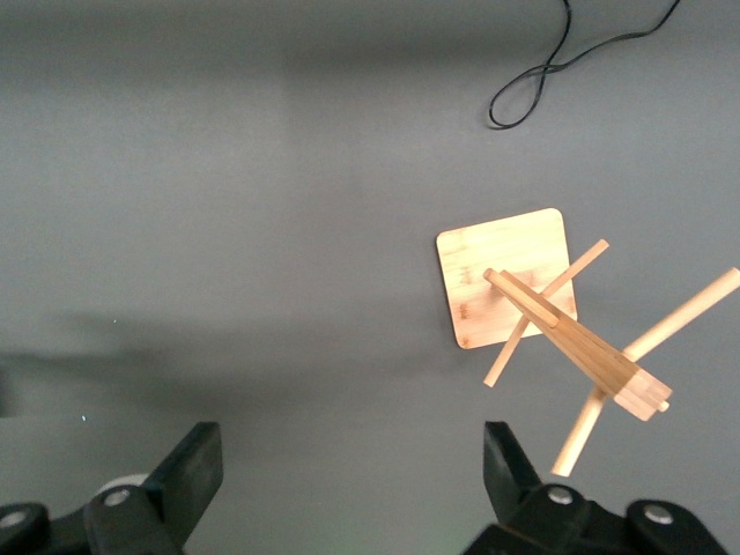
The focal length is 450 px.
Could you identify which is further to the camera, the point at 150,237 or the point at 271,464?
the point at 271,464

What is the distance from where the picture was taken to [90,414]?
64.7 cm

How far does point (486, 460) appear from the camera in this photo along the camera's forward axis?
0.147 m

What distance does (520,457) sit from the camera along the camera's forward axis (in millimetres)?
124

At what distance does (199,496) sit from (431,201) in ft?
1.582

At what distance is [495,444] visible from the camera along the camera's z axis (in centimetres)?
13.4

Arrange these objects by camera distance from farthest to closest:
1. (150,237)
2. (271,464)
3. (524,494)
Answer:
(271,464), (150,237), (524,494)

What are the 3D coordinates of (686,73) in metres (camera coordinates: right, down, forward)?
(0.373, -0.246, 0.529)

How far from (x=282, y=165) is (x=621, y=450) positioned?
60.8cm

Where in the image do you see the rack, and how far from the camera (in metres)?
(556, 318), 0.359 metres

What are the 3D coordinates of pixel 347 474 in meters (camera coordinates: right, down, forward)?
(-0.038, 0.285, 0.651)

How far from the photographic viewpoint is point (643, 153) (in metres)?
0.548

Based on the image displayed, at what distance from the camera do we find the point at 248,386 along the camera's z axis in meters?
0.629

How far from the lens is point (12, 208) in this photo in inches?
23.29

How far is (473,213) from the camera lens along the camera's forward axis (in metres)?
0.570

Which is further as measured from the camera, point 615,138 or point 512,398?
point 512,398

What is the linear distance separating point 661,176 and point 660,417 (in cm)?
33.0

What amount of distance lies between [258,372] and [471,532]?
0.395 meters
